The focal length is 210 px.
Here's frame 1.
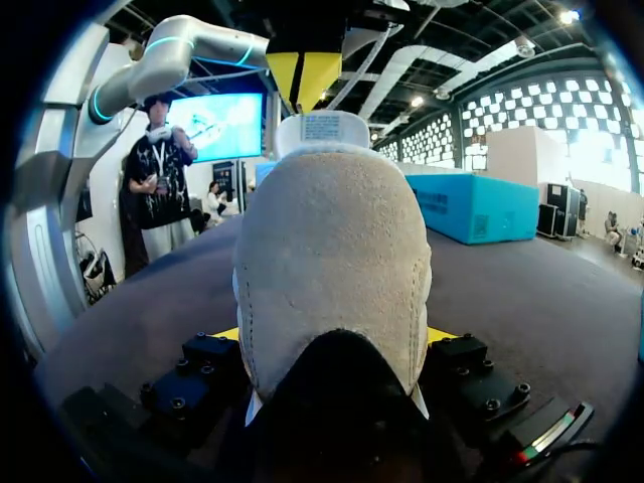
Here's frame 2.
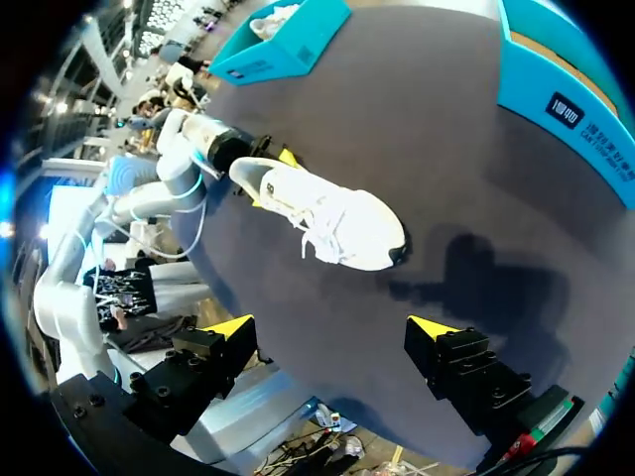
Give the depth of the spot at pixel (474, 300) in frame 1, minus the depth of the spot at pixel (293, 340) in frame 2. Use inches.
-8.0
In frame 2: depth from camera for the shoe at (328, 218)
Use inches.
9.9
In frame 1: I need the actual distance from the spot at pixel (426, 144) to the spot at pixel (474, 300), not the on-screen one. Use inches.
301.6
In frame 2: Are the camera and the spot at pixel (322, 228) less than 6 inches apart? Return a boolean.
false
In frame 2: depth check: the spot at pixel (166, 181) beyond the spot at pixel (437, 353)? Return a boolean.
true
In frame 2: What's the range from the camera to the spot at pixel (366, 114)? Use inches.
12.2
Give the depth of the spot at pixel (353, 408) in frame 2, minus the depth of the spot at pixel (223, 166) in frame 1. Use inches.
-145.9
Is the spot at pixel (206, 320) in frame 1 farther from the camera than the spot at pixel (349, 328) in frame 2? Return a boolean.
false
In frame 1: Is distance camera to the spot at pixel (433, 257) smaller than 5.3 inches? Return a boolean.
false
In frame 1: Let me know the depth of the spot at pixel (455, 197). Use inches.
15.3
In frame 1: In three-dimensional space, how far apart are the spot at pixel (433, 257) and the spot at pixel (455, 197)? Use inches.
6.7
